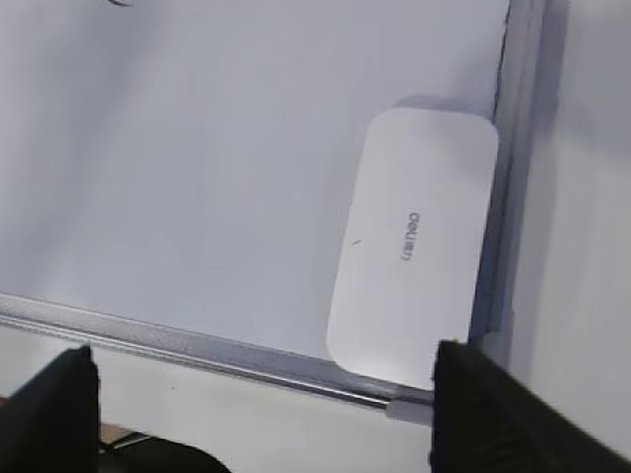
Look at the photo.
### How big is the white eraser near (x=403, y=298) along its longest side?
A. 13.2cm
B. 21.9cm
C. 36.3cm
A. 13.2cm

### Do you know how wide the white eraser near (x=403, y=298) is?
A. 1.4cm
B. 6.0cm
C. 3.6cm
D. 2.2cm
B. 6.0cm

